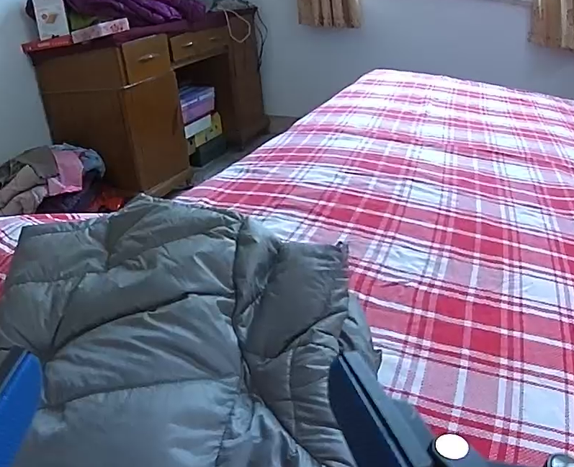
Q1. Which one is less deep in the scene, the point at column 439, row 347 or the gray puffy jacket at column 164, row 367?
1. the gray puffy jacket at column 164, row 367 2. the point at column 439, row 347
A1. 1.

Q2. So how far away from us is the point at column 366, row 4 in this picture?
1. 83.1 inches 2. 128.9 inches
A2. 1.

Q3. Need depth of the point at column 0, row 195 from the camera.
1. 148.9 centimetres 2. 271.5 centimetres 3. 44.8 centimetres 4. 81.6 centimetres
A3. 1.

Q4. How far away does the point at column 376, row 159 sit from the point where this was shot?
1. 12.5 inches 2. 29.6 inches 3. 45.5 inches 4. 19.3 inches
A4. 2.

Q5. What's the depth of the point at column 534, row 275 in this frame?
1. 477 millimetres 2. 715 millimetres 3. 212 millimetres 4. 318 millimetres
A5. 1.

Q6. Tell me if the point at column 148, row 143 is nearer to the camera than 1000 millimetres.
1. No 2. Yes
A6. 1.

